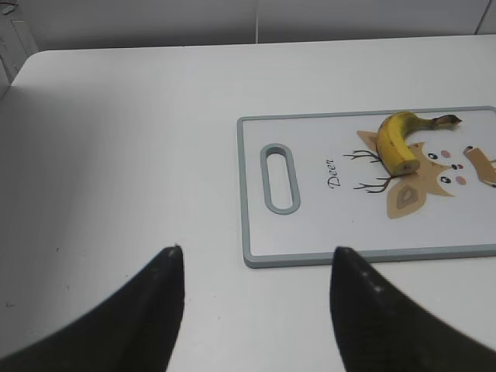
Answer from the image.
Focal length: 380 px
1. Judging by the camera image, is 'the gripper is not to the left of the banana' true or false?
False
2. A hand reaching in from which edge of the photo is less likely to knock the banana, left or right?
Left
